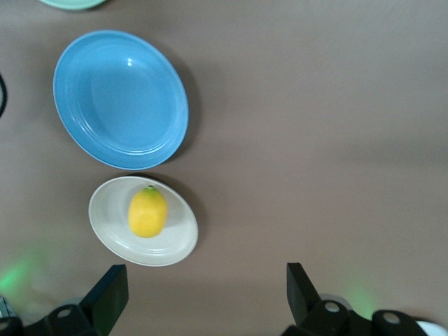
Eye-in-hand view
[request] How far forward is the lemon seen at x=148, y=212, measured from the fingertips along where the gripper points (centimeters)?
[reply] 25.4 cm
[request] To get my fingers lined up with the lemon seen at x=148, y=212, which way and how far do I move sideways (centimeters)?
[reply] Left 10.7 cm
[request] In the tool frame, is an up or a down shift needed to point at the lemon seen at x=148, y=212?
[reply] Down
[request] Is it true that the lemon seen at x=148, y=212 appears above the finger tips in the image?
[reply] Yes
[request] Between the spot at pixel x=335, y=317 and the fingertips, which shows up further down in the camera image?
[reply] The spot at pixel x=335, y=317
